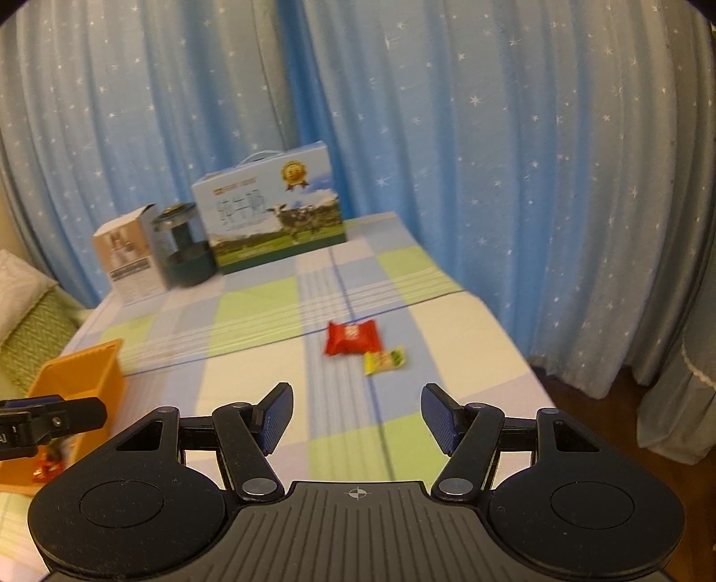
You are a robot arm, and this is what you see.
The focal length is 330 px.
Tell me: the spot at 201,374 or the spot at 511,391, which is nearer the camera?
the spot at 511,391
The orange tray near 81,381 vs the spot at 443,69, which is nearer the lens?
The nearer one is the orange tray near 81,381.
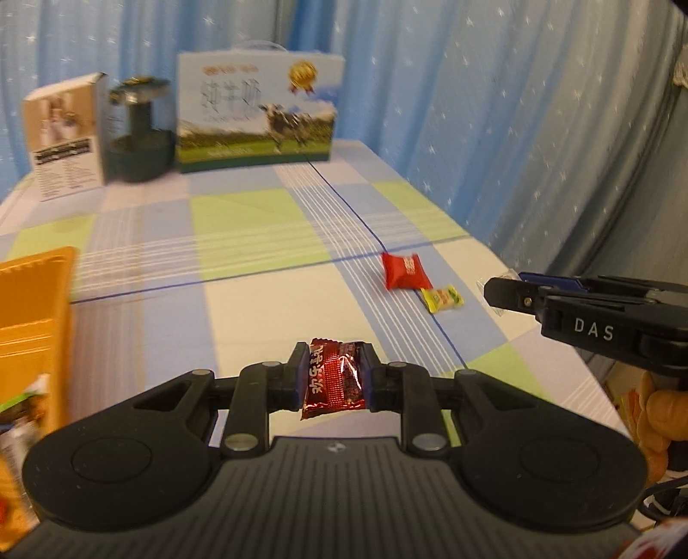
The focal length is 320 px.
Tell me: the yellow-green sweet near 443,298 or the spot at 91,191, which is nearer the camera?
the yellow-green sweet near 443,298
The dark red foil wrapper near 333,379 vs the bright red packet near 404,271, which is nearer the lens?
The nearer one is the dark red foil wrapper.
